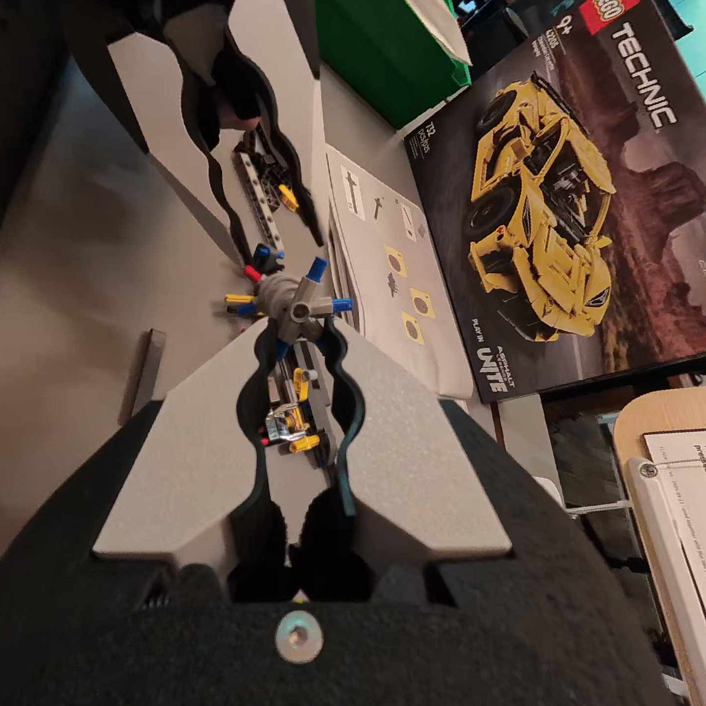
<question>Find the distance between the spot at (x=222, y=18) and the camera. Answer in millimeters. Tell me briefly.</question>
<answer>Close to 170 mm.</answer>
<question>Relative to the camera, is the spot at (x=702, y=327) farther off than the spot at (x=359, y=93)? Yes or no?</question>
<answer>no</answer>
<question>Tell me the distance between the camera and the spot at (x=182, y=648). Answer in millimeters. Answer in a sentence.</question>
<answer>I'd estimate 45 mm.</answer>
<question>Next: the spot at (x=665, y=246) or the spot at (x=179, y=96), which is closer to the camera? Tell me briefly.</question>
<answer>Going with the spot at (x=179, y=96).</answer>
<question>Between the spot at (x=91, y=36) and the spot at (x=359, y=93), how far is it (millimeters)? Tell me briefly.</question>
<answer>442 mm</answer>
